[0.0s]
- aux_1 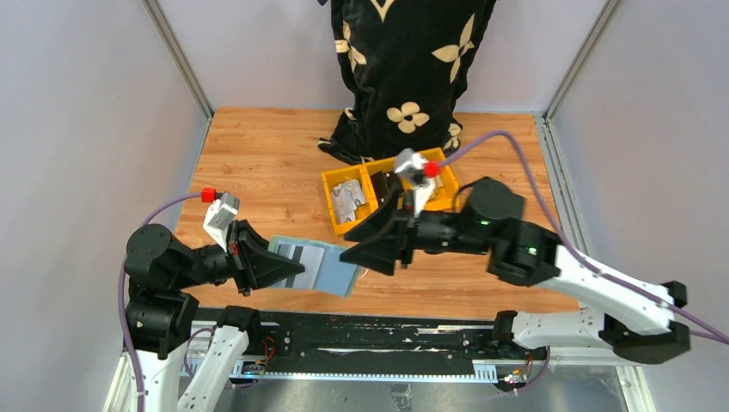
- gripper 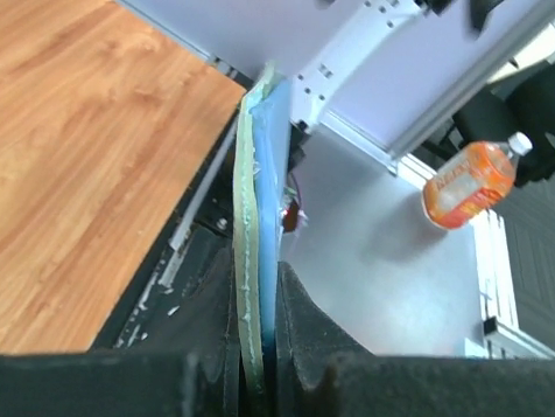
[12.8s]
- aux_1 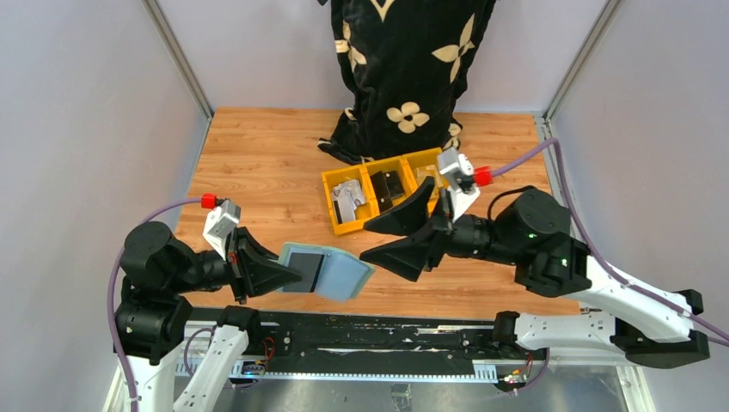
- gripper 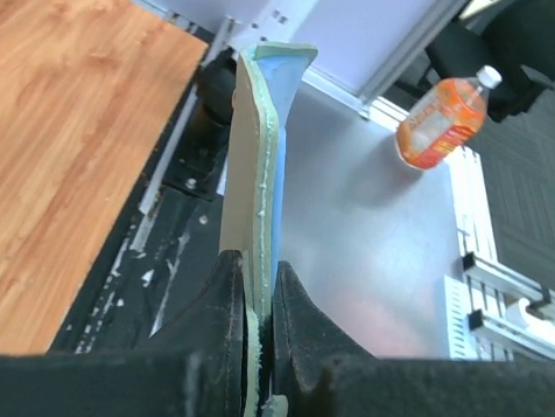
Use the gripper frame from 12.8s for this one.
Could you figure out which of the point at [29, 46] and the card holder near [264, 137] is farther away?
The point at [29, 46]
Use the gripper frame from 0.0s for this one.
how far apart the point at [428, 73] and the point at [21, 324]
Roughly 711 mm
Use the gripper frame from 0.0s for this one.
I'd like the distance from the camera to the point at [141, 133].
Roughly 666 mm
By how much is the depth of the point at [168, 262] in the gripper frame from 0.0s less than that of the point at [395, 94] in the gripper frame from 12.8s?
2006 mm
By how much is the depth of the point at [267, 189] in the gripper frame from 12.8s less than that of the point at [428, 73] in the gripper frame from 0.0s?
736 mm
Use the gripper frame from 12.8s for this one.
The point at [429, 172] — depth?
Roughly 942 mm
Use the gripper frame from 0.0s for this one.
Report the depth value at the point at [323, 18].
Roughly 839 mm
